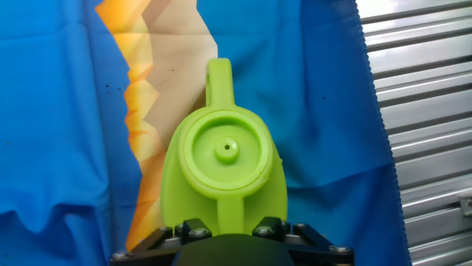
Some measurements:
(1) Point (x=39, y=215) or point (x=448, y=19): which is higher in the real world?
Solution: point (x=39, y=215)
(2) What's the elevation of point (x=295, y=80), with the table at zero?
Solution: 2.3 cm
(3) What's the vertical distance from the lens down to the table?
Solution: 42.7 cm
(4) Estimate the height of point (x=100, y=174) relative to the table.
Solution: 3.3 cm
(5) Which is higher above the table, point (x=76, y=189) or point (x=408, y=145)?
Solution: point (x=76, y=189)
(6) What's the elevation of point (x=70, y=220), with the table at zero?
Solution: 2.8 cm
